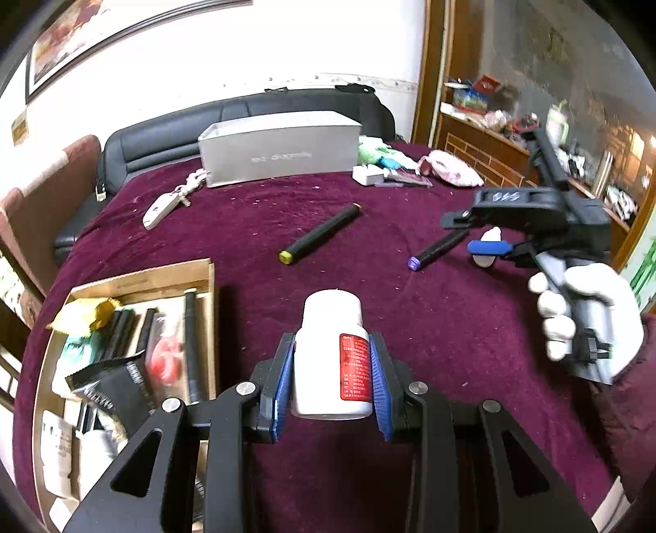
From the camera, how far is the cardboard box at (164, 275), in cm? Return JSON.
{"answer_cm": 20.4}

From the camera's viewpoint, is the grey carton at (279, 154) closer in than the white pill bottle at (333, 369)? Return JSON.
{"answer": false}

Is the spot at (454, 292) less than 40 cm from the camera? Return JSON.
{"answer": true}

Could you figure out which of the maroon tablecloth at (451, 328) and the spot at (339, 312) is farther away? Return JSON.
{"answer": "maroon tablecloth at (451, 328)"}

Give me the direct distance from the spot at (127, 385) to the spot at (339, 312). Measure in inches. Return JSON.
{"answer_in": 5.8}

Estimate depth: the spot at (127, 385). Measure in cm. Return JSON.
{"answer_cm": 11.3}

